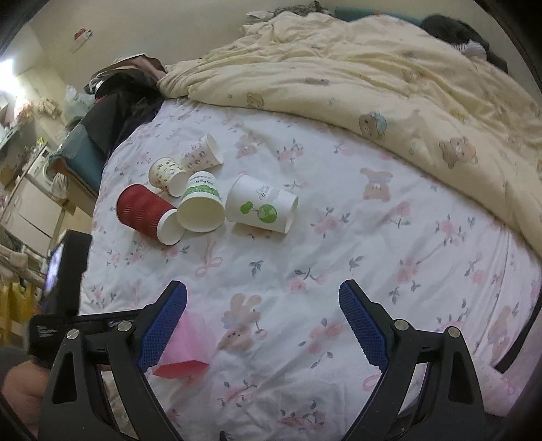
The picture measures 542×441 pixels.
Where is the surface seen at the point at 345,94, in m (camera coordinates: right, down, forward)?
(0.153, -0.244, 0.310)

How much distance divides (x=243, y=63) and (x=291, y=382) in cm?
83.9

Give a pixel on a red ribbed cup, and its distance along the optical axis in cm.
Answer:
[146, 212], 30.1 cm

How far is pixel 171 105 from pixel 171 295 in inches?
35.07

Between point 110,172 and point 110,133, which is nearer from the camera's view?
point 110,172

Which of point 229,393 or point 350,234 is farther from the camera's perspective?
point 350,234

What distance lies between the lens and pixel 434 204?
21.9cm

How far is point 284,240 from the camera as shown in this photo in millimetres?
280

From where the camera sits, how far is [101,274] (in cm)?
33.3

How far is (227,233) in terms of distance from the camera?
0.308 metres

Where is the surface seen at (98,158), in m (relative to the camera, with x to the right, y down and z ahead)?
(-0.576, -0.235, 0.533)

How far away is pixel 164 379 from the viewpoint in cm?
20.5

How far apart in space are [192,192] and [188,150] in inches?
5.82

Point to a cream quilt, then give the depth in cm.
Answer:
(373, 75), 34.6 cm

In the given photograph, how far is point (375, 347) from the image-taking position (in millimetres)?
67

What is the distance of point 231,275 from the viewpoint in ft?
0.891

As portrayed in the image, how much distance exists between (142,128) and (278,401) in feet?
2.907

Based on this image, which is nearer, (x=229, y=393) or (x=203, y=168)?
(x=229, y=393)

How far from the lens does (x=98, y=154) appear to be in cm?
53.4

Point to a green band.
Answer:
[204, 189]
